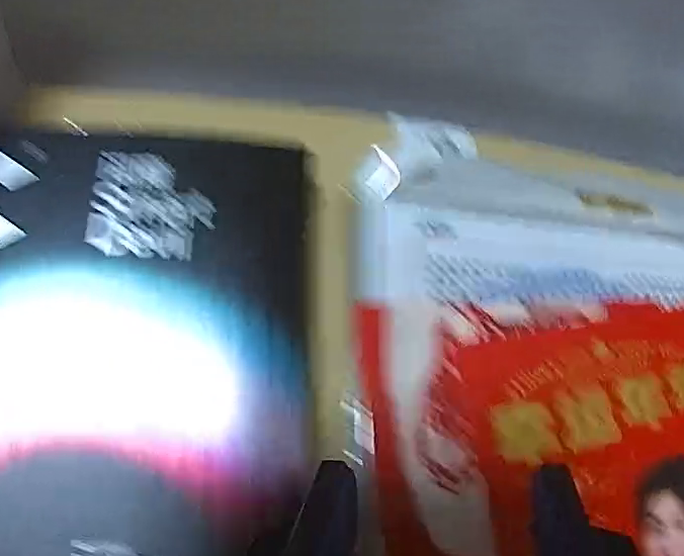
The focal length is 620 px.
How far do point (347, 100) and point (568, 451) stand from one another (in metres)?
0.116

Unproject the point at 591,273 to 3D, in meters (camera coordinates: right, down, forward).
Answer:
(0.069, -0.002, 0.165)

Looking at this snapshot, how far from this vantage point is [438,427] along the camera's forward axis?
143 millimetres

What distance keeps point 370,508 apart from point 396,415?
0.89 inches

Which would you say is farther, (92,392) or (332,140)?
(332,140)

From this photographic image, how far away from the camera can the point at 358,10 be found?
0.147 metres

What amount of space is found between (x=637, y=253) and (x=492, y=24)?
8.0 centimetres

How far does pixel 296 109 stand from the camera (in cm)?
18.1

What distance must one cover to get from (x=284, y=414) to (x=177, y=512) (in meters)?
0.032

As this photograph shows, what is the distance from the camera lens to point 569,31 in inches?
5.88

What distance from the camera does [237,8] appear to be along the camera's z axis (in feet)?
0.479

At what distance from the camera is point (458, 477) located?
0.457 feet

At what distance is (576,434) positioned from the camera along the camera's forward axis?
0.147m

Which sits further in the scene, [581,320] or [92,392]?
[581,320]

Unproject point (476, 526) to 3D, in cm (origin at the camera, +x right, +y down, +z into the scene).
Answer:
(3.0, 5.8, 13.6)

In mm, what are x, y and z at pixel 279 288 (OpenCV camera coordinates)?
(-14, 2, 144)

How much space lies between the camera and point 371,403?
143mm

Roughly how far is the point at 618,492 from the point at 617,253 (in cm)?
7.0

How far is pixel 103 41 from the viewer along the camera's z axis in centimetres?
15.4

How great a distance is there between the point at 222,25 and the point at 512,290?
10.3 centimetres

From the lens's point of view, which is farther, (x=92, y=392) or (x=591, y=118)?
(x=591, y=118)
